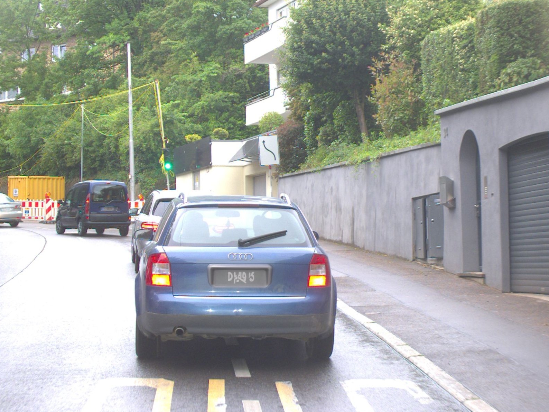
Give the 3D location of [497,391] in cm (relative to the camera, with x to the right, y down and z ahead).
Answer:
(164, 135, 872)

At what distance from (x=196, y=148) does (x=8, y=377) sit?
40.1 metres

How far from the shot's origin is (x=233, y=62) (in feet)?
199

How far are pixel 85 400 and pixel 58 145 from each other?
189ft

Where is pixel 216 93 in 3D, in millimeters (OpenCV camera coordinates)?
(-2791, -5423, 57557)

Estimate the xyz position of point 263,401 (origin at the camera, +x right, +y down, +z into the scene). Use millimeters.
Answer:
(-77, 1402, 8562)

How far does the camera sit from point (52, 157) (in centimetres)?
6567

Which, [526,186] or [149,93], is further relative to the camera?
[149,93]

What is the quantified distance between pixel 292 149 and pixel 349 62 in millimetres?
6512

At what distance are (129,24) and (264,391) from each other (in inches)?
2358

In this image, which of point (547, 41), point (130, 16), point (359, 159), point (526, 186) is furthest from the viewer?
point (130, 16)

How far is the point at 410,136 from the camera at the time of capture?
2687 centimetres

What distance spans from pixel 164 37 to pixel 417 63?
3866 centimetres

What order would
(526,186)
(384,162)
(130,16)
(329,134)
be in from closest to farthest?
(526,186) → (384,162) → (329,134) → (130,16)

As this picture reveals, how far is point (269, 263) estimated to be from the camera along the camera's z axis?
950 centimetres

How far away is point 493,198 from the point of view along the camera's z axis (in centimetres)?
1705

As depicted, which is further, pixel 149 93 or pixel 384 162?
pixel 149 93

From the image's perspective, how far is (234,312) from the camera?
9.38 m

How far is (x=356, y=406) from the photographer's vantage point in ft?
27.5

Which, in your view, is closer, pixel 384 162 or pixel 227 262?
pixel 227 262

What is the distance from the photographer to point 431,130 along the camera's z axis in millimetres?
22255

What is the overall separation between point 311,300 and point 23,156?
6468cm

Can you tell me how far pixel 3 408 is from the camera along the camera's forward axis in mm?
8182
